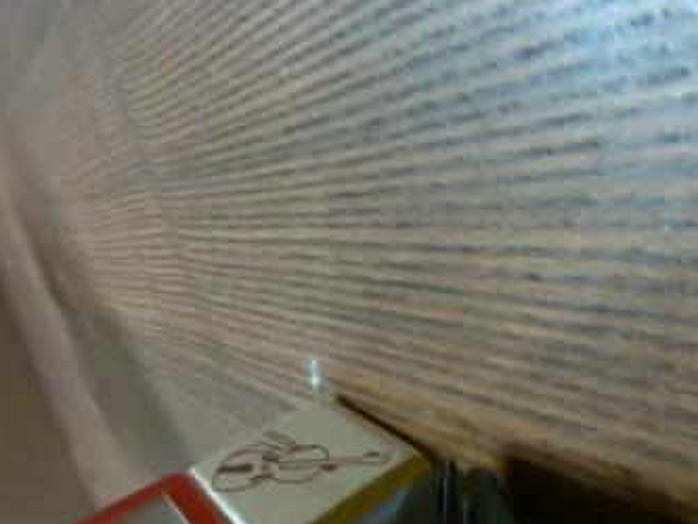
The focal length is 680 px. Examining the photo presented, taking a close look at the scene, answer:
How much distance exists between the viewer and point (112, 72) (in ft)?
0.602

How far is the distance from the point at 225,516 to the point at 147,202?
0.113m

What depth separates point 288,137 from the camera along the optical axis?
0.115 metres

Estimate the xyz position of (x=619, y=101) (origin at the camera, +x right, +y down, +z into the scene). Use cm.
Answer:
(2.4, -1.4, 5.8)

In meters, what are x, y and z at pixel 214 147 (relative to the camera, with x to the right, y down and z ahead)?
(-0.026, -0.023, 0.143)

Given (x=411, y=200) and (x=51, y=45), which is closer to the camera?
(x=411, y=200)

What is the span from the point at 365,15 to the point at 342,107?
0.050 feet

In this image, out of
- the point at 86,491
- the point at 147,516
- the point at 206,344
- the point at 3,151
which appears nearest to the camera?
the point at 147,516

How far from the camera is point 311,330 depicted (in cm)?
13.3

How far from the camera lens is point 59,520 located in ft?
2.633

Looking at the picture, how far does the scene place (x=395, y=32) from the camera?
3.22 inches

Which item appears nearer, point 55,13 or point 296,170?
point 296,170

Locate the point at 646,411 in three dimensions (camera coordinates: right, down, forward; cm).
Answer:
(3.1, 1.6, 6.7)

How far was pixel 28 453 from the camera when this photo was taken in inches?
30.78

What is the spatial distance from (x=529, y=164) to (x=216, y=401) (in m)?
0.156

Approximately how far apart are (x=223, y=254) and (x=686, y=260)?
0.388 feet

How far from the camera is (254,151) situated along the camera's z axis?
0.419ft

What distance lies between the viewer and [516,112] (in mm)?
70

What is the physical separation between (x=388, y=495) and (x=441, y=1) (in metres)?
0.071

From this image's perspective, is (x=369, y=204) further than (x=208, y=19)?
No

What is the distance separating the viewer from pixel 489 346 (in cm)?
8.7

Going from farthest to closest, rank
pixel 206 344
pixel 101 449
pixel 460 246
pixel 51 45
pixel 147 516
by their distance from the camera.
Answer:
pixel 101 449
pixel 51 45
pixel 206 344
pixel 147 516
pixel 460 246

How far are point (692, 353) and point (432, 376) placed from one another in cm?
4.6
